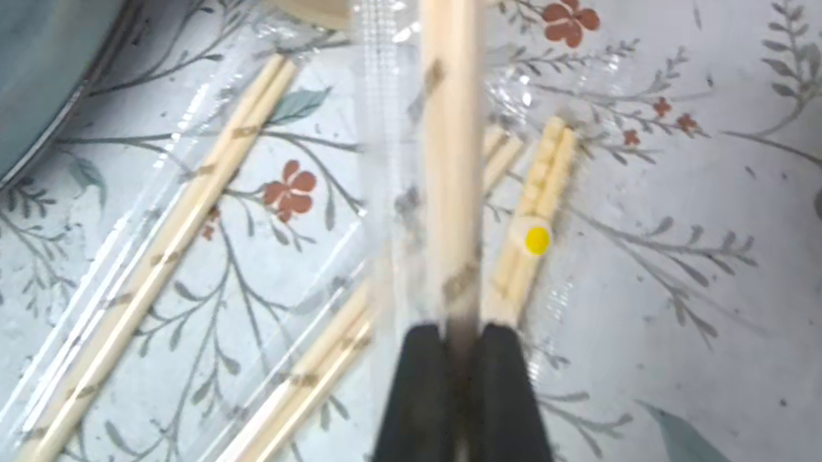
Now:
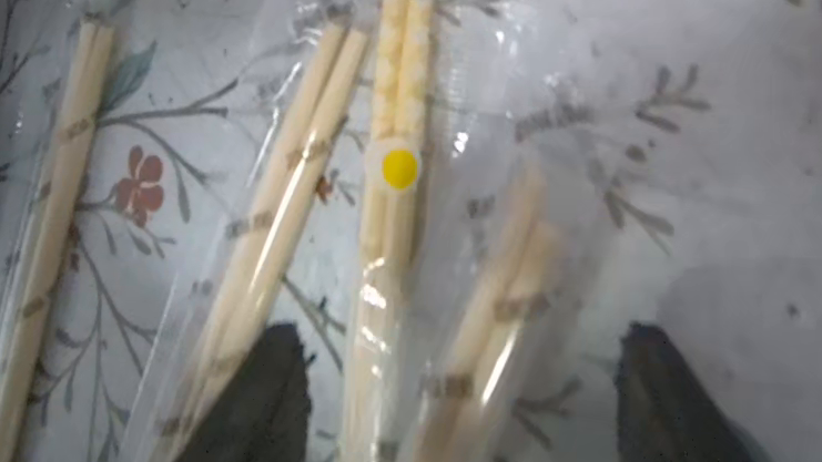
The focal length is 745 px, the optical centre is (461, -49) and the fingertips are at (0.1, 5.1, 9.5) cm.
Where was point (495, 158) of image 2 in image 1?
[599, 254]
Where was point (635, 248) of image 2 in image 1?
[688, 340]
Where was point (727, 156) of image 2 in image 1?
[760, 298]
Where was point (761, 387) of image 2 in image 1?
[755, 445]
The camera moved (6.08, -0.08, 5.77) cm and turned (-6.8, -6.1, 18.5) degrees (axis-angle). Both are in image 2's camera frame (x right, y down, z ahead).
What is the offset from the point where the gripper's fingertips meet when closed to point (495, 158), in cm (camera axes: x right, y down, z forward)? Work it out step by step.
Same point in image 1: (599, 254)
Lens distortion: small
Corrected for the turn = (599, 254) rotated by (6.8, 6.1, -18.5) degrees = (751, 94)
Shift in x = 751 - 495 = 256 px
Pixels from centre = 751 - 461 = 290 px
Depth = (focal length * move right - pixels from centre * move ahead) / shift = (745 * 6.08 - 290 * 5.77) / 256 = (4529.6 - 1673.3) / 256 = 2856.3 / 256 = 11.2 cm
Right of the camera: about 0.5 cm
Down from the camera: about 2.9 cm
Offset = (right, down, depth) - fingertips = (0.5, 2.9, 11.2) - (0.1, 5.1, 9.5) = (0.4, -2.2, 1.7) cm
Would closing now pinch that exact spot? no
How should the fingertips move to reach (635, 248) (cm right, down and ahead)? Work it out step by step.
Same point in image 1: (688, 340)
Lens distortion: small
Corrected for the turn = (688, 340) rotated by (6.8, 6.1, -18.5) degrees = (863, 147)
Shift in x = 863 - 635 = 228 px
Pixels from centre = 863 - 461 = 402 px
Depth = (focal length * move right - pixels from centre * move ahead) / shift = (745 * 6.08 - 402 * 5.77) / 228 = (4529.6 - 2319.54) / 228 = 2210.06 / 228 = 9.7 cm
Right of the camera: about 2.3 cm
Down from the camera: about 3.6 cm
Offset = (right, down, depth) - fingertips = (2.3, 3.6, 9.7) - (0.1, 5.1, 9.5) = (2.2, -1.5, 0.2) cm
Would closing now pinch that exact spot? maybe
